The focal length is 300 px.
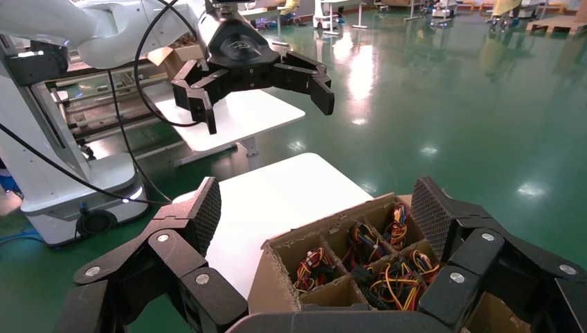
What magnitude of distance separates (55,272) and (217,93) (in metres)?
1.979

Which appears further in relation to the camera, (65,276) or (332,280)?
(65,276)

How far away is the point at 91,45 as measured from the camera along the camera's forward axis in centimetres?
46.4

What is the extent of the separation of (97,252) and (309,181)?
151.0cm

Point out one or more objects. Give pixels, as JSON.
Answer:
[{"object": "wire-filled cells", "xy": [372, 257]}]

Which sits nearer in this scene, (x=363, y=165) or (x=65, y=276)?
(x=65, y=276)

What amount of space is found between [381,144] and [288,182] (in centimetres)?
167.6

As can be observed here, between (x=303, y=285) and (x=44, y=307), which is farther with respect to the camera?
(x=44, y=307)

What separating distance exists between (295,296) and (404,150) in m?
2.259

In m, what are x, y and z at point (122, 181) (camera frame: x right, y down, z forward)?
(-0.988, 0.066, 1.718)

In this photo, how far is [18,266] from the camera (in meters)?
1.715

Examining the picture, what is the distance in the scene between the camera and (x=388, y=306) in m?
0.393

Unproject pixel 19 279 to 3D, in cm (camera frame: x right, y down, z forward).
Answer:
(-150.9, 60.0, 163.5)

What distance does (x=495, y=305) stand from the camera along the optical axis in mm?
385

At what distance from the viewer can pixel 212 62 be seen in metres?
0.315

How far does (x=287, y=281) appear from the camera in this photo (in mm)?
408

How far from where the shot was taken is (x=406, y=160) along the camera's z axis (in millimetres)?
2323

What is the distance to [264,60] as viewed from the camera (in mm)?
314
